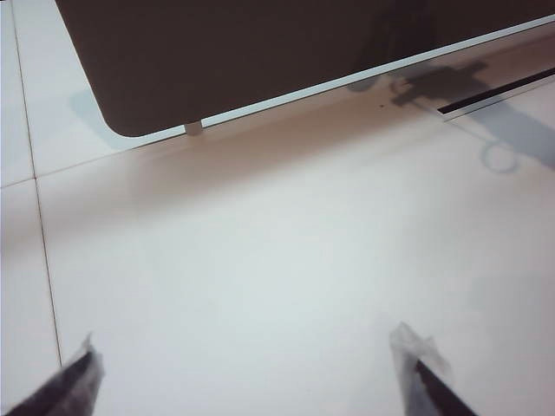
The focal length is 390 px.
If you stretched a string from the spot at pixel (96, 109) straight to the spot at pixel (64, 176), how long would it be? 5.8 in.
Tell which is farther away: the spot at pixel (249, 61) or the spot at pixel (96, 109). The spot at pixel (96, 109).
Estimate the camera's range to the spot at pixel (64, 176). 19.0 in.
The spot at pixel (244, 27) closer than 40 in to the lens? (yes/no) Yes.
